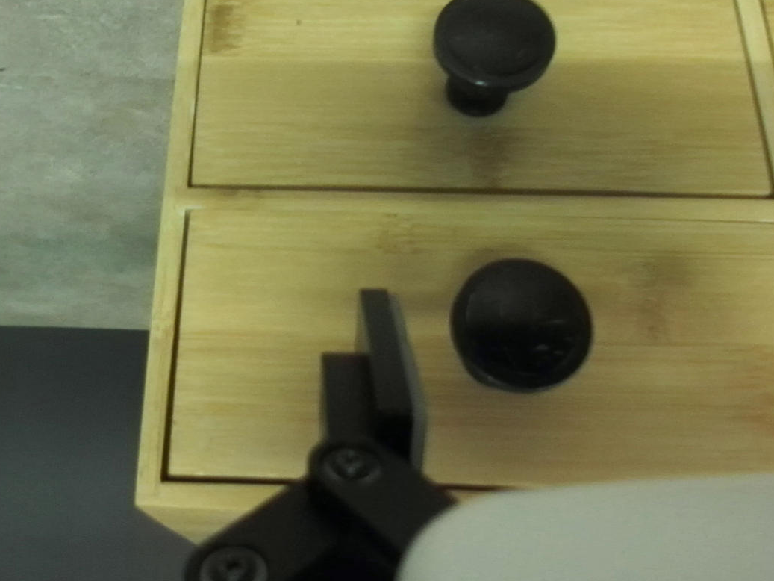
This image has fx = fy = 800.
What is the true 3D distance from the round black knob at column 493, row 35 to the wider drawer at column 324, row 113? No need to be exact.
The round black knob at column 493, row 35 and the wider drawer at column 324, row 113 are 5 centimeters apart.
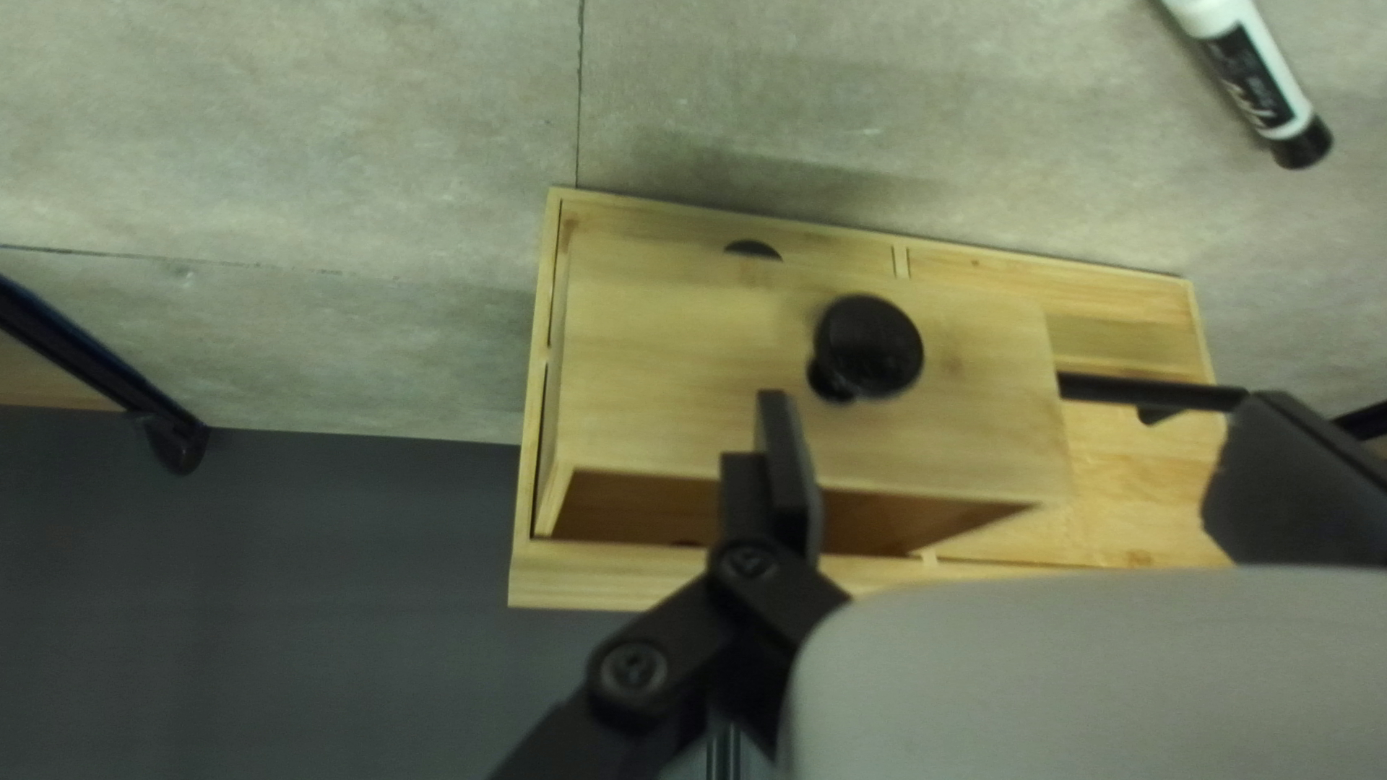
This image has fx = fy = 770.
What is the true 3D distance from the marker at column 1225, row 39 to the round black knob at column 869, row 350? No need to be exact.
The marker at column 1225, row 39 and the round black knob at column 869, row 350 are 15 centimeters apart.
